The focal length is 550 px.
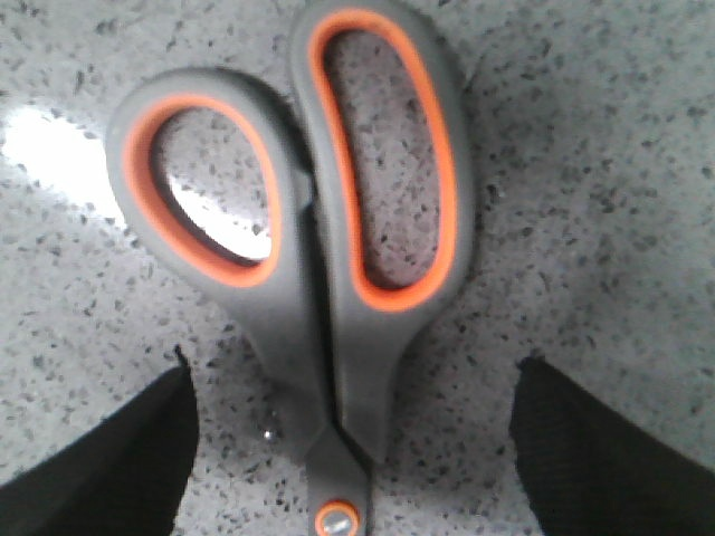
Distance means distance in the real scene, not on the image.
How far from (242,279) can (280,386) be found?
0.087 ft

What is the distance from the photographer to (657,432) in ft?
0.448

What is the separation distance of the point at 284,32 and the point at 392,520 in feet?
0.397

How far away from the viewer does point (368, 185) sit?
127mm

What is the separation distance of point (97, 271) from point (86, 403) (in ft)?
0.111

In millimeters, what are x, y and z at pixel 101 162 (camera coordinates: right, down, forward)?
(-57, -21, 125)

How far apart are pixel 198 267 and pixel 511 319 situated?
73 mm

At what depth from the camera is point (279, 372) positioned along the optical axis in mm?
124

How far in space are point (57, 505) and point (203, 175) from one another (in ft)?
0.245

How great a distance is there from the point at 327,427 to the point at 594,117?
0.092 meters

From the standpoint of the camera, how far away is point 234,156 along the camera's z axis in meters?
0.125

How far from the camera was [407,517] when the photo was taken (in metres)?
0.142

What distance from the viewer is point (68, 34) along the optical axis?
0.398 feet

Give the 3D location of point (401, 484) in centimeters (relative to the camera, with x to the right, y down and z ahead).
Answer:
(1.2, 5.8, 14.0)

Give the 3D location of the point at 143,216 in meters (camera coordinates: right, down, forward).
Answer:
(-0.044, -0.008, 0.116)

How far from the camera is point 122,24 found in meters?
0.121

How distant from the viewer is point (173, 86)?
0.366 feet

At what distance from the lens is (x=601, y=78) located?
0.122m
